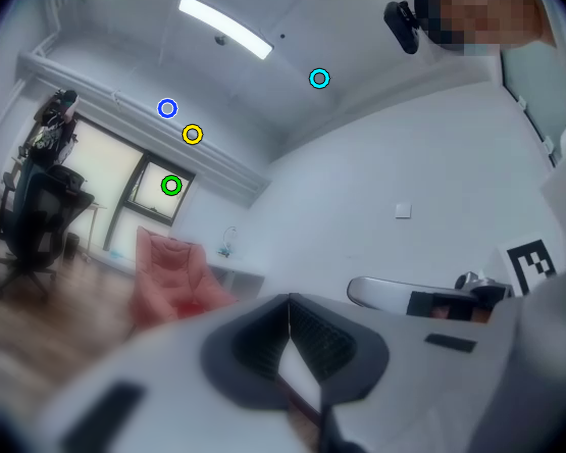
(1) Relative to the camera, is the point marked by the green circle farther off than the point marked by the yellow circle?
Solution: Yes.
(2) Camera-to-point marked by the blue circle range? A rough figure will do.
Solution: 1.6 meters.
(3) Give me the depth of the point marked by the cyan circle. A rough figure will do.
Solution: 1.6 meters.
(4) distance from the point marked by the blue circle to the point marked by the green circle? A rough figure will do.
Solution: 1.2 meters.
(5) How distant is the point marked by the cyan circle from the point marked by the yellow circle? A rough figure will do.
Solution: 1.9 meters.
